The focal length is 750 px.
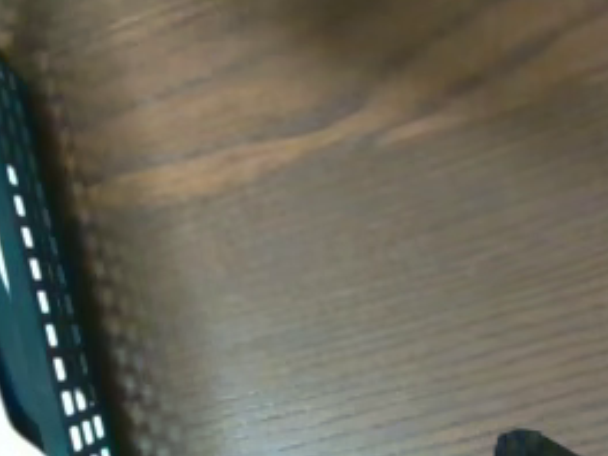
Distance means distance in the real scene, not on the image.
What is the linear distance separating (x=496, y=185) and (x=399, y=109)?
4.5 cm

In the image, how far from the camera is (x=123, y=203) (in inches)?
12.18

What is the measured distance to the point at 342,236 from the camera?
0.30 m

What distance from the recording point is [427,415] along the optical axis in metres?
0.29

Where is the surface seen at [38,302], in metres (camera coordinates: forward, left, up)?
(0.246, 0.091, -0.026)

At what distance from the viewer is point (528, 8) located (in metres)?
0.31

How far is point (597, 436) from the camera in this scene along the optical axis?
0.29m

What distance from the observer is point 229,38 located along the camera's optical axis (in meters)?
0.31

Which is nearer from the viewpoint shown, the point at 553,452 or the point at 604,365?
the point at 553,452

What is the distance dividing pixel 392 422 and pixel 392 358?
0.02 metres

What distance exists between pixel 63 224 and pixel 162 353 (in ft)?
0.23

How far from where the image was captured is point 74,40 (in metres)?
0.32

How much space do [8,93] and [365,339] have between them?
169 millimetres

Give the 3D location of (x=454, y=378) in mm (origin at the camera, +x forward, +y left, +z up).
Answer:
(295, -53, -55)

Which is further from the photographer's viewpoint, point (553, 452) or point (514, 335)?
point (514, 335)

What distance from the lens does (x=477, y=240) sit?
0.30m

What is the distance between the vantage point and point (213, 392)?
29.9cm

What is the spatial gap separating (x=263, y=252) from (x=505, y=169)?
9.5cm

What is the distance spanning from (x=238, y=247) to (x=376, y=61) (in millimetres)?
92

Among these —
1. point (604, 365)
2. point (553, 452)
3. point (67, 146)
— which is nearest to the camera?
point (553, 452)

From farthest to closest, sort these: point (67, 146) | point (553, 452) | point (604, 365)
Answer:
point (67, 146)
point (604, 365)
point (553, 452)

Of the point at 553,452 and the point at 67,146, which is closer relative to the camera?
the point at 553,452

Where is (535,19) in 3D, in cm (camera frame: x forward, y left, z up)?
(30.6, -8.5, 7.9)
